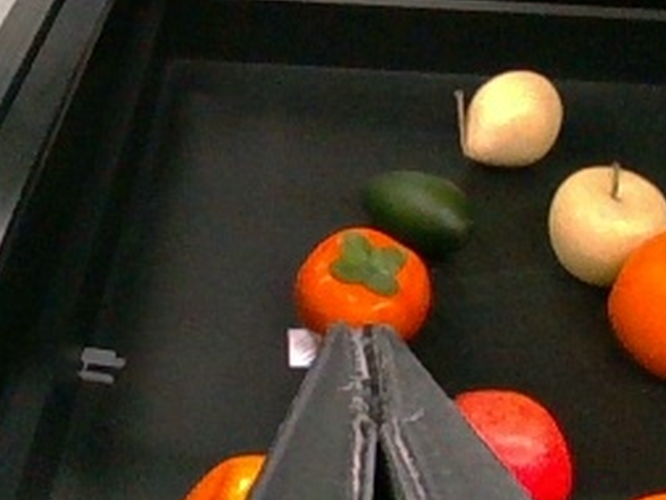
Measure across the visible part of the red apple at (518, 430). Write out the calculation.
Physical span ≈ 6.8 cm
Edge pixels: (486, 391), (573, 494)
Span in pixels = √((573 - 486)² + (494 - 391)²) = 135 px
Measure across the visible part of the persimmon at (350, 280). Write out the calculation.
Physical span ≈ 8.8 cm
Edge pixels: (296, 276), (432, 288)
Span in pixels = √((432 - 296)² + (288 - 276)²) = 137 px
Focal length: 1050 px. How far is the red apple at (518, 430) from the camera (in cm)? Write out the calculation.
Depth = focal length · physical span / span in pixels = 1050 · 6.8 / 135 = 52.9 cm
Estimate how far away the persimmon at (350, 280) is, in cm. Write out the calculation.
Depth = focal length · physical span / span in pixels = 1050 · 8.8 / 137 = 67.4 cm
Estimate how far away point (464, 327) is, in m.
0.700
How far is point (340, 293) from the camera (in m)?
0.660
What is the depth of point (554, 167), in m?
0.871
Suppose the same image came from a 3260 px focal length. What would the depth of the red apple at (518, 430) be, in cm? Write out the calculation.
Depth = focal length · physical span / span in pixels = 3260 · 6.8 / 135 = 164.2 cm
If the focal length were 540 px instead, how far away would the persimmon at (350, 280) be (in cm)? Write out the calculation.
Depth = focal length · physical span / span in pixels = 540 · 8.8 / 137 = 34.7 cm
